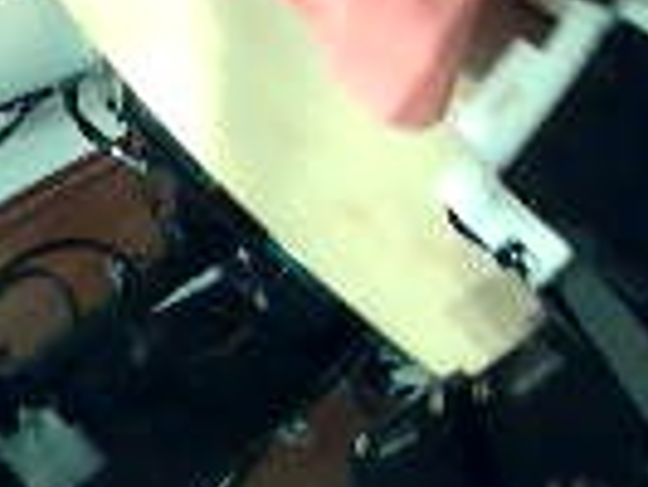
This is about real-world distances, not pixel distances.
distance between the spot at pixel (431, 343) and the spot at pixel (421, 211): 68 mm
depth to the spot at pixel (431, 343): 148 mm
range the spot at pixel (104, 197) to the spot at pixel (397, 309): 1576 mm
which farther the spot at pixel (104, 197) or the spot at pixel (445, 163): the spot at pixel (104, 197)
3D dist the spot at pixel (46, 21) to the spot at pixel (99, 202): 1378 mm
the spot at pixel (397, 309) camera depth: 146 mm
